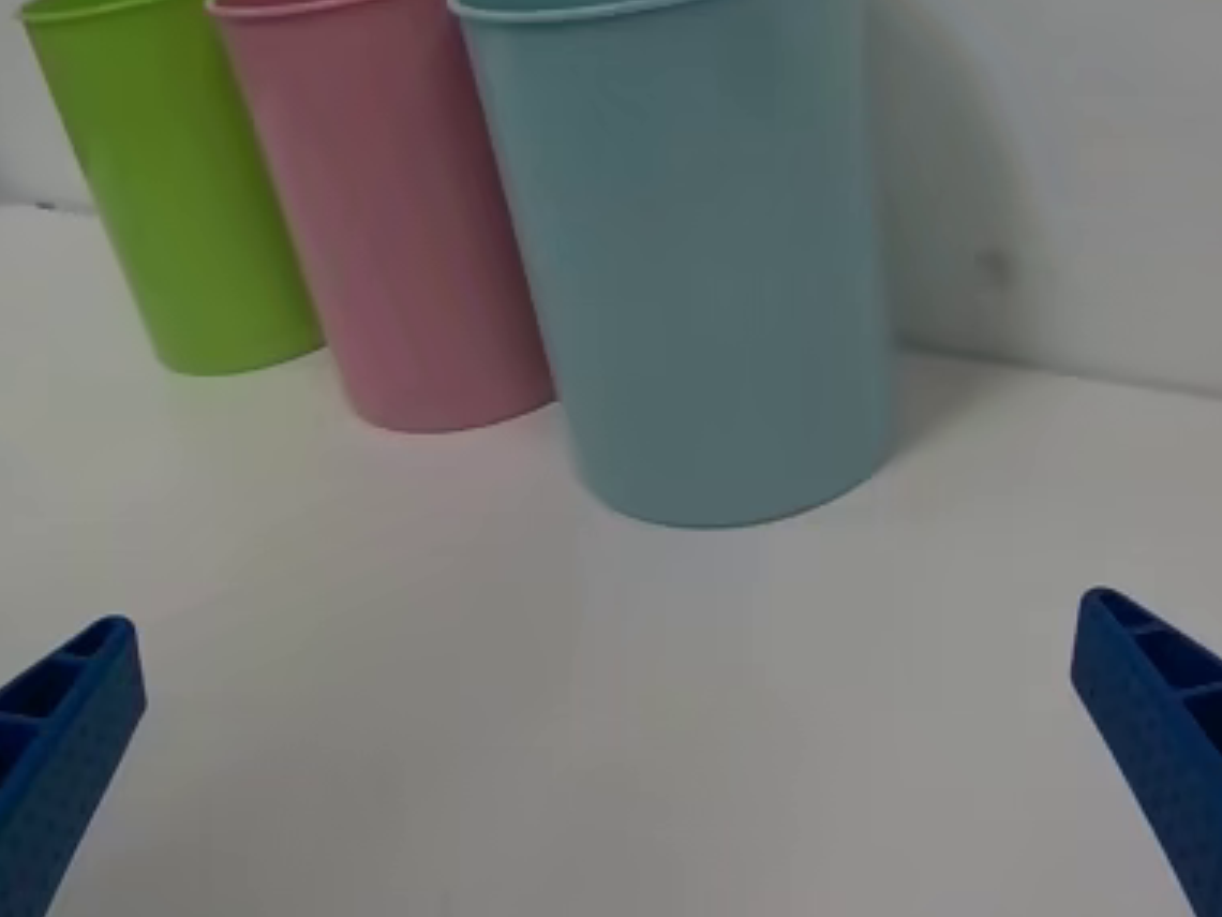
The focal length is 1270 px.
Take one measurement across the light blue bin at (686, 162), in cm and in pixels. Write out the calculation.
Physical span ≈ 14.0 cm
Edge pixels: (522, 246), (873, 199)
Apparent span = √((873 - 522)² + (246 - 199)²) = 354 px
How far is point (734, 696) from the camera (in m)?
0.432
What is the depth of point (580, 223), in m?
0.477
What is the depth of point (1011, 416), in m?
0.556
